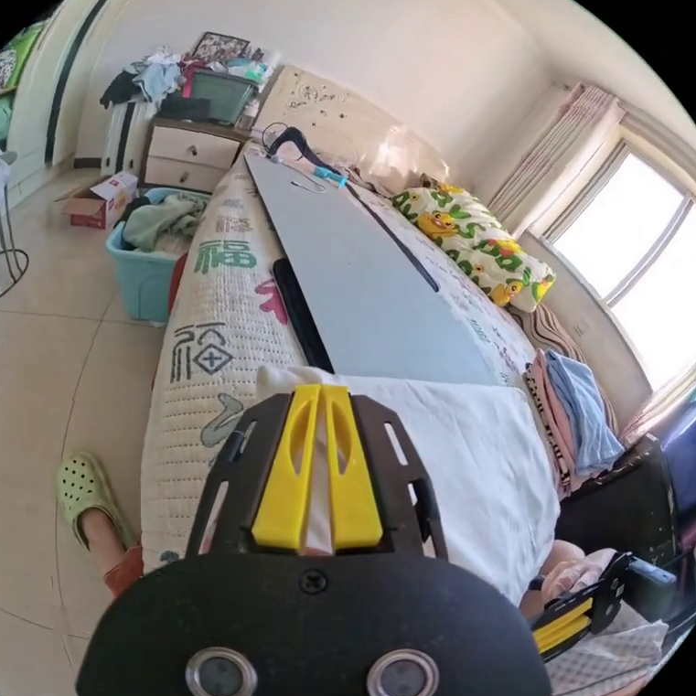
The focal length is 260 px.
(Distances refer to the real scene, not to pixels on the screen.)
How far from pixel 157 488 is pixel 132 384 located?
29.81 inches

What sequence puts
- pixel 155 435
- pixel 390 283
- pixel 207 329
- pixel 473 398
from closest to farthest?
pixel 155 435 < pixel 207 329 < pixel 473 398 < pixel 390 283

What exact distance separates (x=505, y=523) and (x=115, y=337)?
125.6 centimetres

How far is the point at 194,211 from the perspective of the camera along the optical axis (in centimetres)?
81.6

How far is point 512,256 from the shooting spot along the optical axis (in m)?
1.608

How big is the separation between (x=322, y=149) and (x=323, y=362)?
2512 millimetres

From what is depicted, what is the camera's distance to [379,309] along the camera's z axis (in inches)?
20.67

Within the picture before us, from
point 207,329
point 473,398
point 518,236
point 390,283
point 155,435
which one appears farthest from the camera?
point 518,236

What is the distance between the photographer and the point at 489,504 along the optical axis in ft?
0.921

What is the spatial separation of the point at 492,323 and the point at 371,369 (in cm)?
98.8

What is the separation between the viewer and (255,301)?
0.370 m

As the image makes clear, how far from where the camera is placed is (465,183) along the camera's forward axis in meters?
2.688

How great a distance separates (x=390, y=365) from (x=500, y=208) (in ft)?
9.577

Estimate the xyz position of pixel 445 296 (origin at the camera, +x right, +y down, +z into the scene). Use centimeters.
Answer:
(37.2, -19.8, 93.8)

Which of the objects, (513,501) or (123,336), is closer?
(513,501)

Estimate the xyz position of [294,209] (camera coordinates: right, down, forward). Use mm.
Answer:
(-152, -427, 720)

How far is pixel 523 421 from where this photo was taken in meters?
0.483

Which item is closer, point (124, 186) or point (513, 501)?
point (513, 501)

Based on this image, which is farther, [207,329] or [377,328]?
[377,328]

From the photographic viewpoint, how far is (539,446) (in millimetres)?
459

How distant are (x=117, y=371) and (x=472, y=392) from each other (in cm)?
105.7

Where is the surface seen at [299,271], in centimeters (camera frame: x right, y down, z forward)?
(-8.8, -14.6, 46.7)

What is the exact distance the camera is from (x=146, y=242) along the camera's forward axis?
2.253 feet
